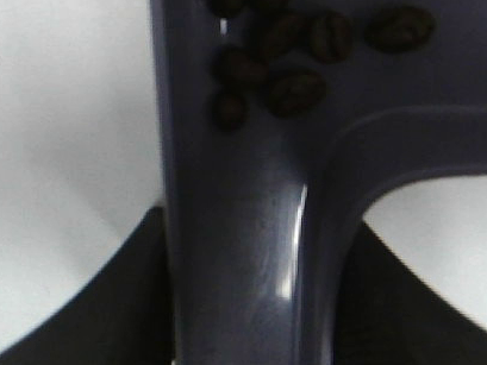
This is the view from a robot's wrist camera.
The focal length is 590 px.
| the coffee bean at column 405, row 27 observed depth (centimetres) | 12.0 |
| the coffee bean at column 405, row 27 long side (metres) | 0.014 |
